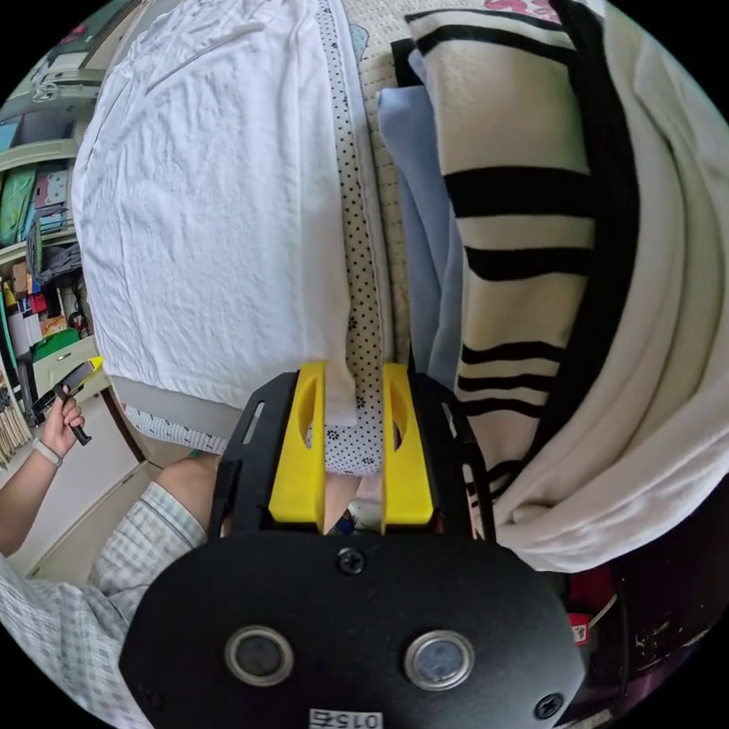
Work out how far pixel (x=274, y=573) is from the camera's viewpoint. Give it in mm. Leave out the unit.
39
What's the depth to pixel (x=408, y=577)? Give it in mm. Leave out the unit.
40
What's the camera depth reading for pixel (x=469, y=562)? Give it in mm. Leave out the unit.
42
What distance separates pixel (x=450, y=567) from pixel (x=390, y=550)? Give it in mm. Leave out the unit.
14
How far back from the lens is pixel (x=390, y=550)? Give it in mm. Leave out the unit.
45
